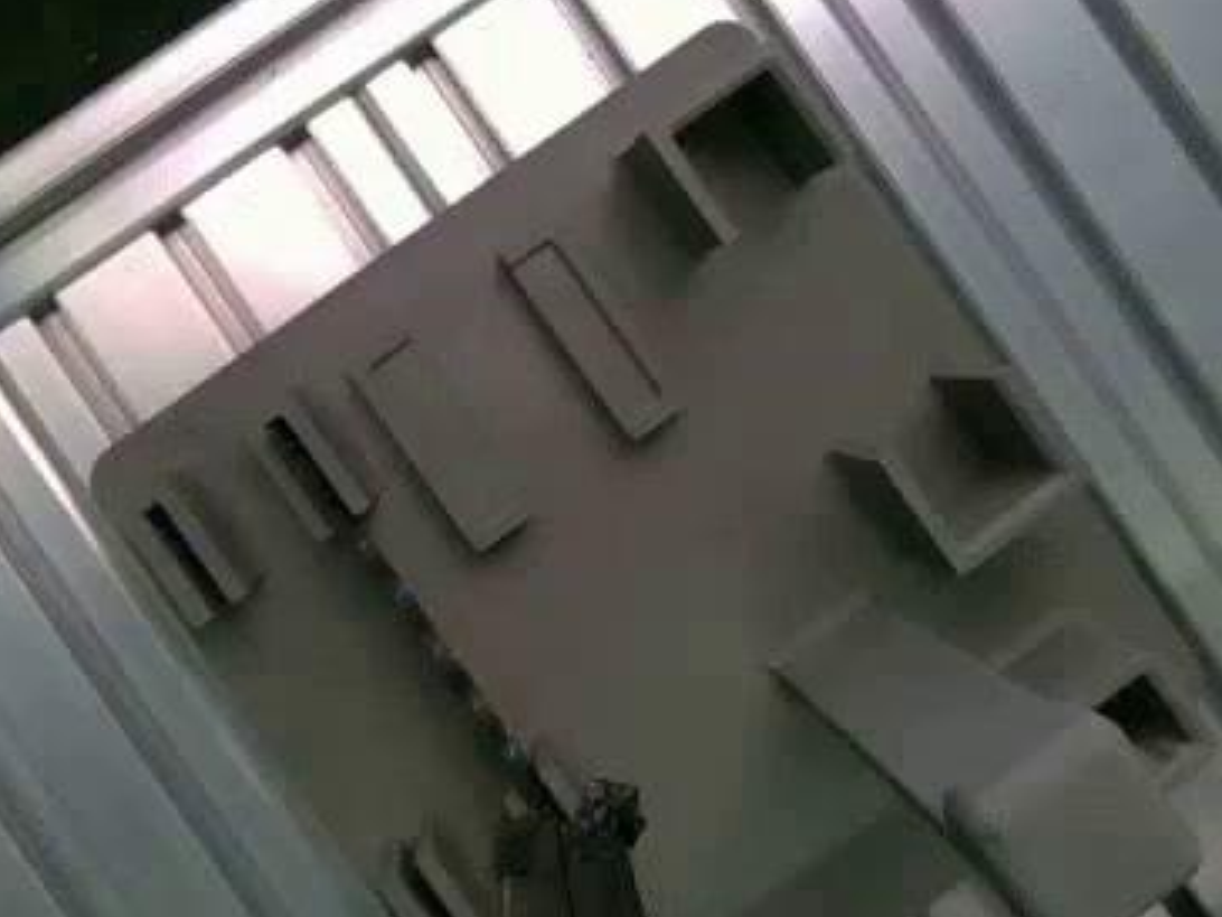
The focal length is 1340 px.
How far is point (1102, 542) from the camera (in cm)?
33.9
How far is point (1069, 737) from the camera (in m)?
0.21
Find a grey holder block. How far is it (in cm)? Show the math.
Position in the image: (955, 485)
Opposite edges: (883, 526), (1027, 420)
Size in the image = sqrt((1027 - 883)^2 + (526 - 420)^2) = 179 px
Physical size ≈ 4.4 cm
Depth = focal length * physical size / size in the image = 1340 * 4.4 / 179 = 32.9 cm
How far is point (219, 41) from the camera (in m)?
0.35
